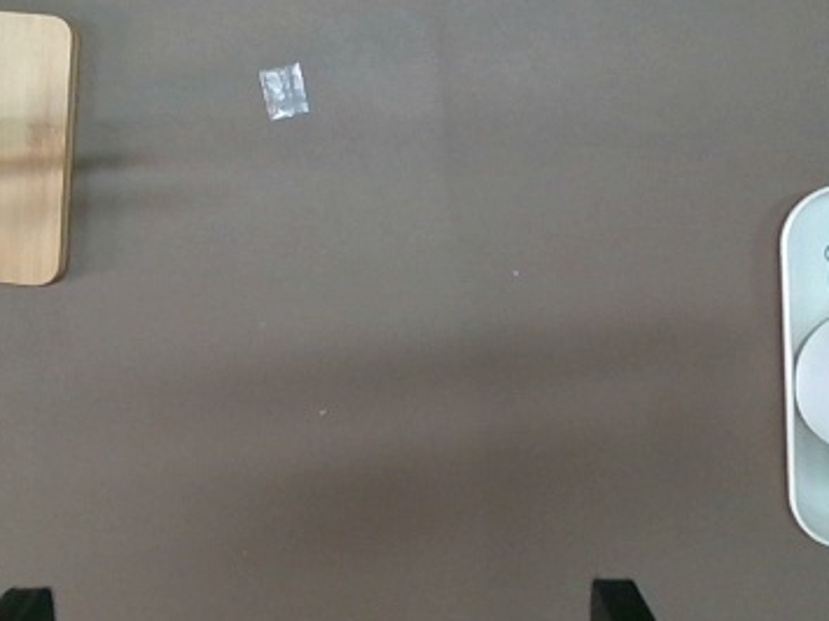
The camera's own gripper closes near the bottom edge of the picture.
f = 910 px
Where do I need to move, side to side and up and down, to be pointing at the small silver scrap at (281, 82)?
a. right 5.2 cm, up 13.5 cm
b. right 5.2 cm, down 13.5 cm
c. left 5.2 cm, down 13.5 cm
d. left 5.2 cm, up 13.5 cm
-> d.
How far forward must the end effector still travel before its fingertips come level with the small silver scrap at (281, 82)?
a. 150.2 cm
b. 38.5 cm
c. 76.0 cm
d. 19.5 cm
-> b.
